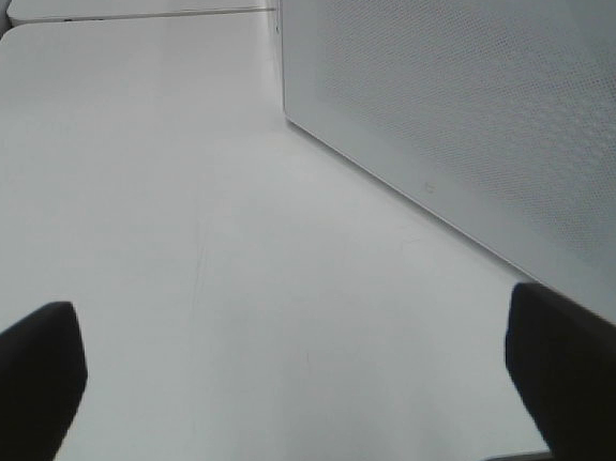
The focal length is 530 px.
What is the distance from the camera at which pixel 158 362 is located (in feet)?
1.256

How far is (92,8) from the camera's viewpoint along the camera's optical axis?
0.695 m

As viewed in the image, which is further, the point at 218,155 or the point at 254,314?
the point at 218,155

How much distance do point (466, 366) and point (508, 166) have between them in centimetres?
14.1

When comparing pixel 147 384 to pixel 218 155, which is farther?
pixel 218 155

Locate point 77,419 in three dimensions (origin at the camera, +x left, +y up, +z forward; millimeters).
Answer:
(153, -125, 359)

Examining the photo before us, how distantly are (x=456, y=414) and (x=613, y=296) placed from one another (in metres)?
0.131

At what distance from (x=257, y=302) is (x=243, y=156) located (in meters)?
0.163

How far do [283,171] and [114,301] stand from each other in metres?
0.188

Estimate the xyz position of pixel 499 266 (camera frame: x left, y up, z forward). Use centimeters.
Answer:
(-15.2, -2.8, 42.6)

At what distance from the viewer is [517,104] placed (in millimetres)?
330

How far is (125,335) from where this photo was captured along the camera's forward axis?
0.396m

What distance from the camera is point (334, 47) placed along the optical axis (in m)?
0.425

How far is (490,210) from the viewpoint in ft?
1.323

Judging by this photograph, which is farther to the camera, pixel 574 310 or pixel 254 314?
pixel 254 314

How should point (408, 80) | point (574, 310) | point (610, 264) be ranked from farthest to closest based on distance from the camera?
point (408, 80) → point (610, 264) → point (574, 310)

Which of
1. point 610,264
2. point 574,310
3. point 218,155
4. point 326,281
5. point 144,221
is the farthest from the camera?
point 218,155

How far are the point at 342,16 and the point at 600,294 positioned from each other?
0.893 feet

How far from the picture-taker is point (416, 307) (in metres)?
0.405

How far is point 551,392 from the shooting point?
0.108 m

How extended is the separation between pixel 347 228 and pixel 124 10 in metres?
0.468

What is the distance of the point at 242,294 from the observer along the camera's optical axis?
16.37 inches

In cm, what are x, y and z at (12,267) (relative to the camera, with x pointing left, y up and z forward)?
(24.3, -3.1, 43.6)
